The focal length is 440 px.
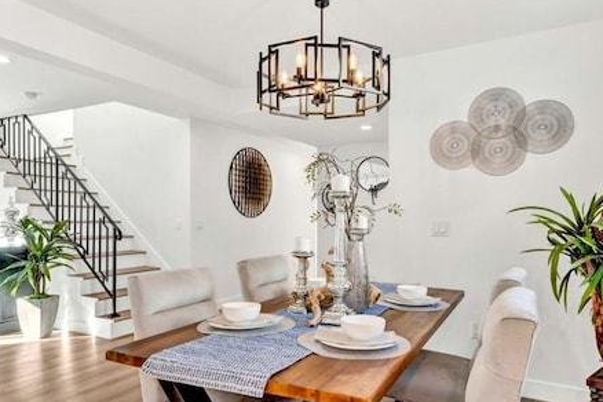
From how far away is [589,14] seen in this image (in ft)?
9.08

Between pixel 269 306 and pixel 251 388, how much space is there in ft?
3.14

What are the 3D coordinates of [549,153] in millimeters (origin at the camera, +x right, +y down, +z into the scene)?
(1671, -317, 2964)

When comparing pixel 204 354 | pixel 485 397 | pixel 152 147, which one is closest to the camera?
pixel 485 397

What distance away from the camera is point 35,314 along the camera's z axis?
4266mm

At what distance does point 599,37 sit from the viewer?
9.30 ft

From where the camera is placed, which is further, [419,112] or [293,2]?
[419,112]

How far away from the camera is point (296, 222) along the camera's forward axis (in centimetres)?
715

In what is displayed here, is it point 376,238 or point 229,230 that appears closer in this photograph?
point 376,238

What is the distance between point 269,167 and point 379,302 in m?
4.55

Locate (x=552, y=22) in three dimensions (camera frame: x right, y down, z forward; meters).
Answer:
(1.63, -1.15, 2.88)

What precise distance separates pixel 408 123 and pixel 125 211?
3878 millimetres

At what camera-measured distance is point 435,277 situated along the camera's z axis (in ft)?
10.8

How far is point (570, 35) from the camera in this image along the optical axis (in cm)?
292

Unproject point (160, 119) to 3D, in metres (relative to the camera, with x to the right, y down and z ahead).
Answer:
(-1.68, -0.97, 5.32)

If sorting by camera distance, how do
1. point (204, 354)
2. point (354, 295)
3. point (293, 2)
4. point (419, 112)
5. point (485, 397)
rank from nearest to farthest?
point (485, 397) < point (204, 354) < point (354, 295) < point (293, 2) < point (419, 112)

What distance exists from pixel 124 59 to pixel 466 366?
10.3 ft

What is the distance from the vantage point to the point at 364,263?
2047mm

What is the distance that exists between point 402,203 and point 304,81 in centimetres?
173

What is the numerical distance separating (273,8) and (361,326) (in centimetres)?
210

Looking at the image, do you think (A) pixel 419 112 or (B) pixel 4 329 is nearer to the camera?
(A) pixel 419 112

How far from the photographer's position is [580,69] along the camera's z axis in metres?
2.89

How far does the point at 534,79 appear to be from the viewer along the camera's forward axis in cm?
302
